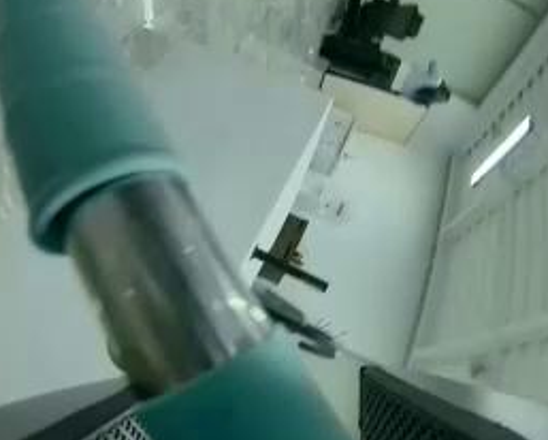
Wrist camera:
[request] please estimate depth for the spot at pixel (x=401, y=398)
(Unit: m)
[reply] 0.07
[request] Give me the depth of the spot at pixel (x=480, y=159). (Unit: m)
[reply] 4.77
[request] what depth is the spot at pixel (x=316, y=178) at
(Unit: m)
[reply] 4.95
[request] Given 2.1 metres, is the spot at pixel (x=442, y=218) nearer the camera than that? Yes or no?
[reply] No
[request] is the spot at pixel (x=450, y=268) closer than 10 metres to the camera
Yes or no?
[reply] Yes
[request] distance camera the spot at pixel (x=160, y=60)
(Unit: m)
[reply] 0.99
